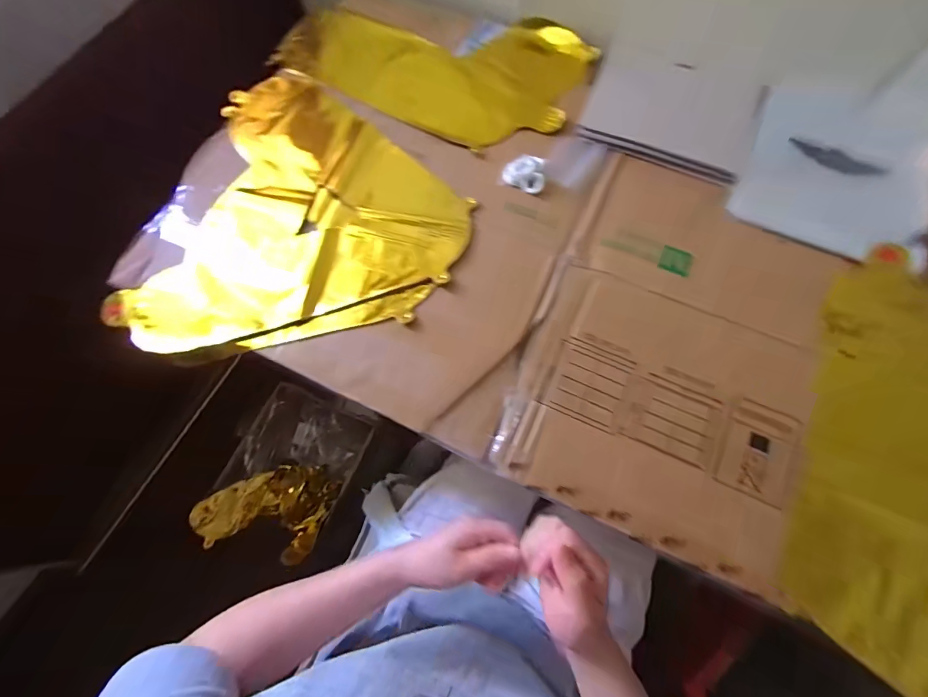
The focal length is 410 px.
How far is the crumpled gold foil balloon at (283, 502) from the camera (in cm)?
75.1
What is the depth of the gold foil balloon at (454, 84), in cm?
57.5
